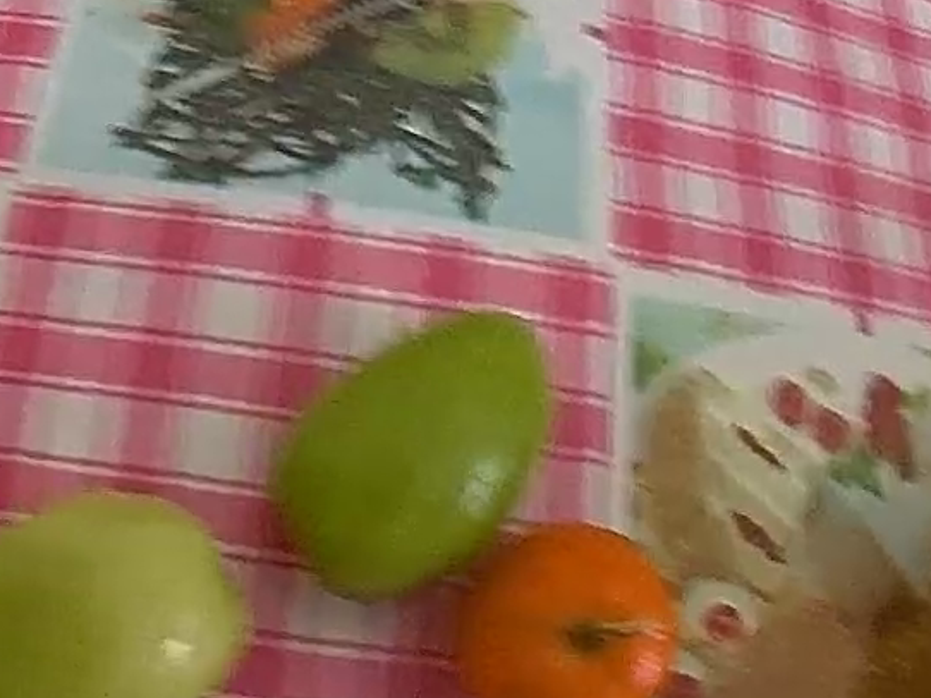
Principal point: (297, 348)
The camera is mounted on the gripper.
Input: Relative to the camera, where is the green apple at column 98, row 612? Axes are x right, y down, z forward; units are inches.
Output: (-1.3, 1.2, 5.8)
Input: how far is the green mango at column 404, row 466 from the camera along each axis (x right, y down, z forward)? give three numbers in inches.
Output: (0.5, 0.4, 6.3)
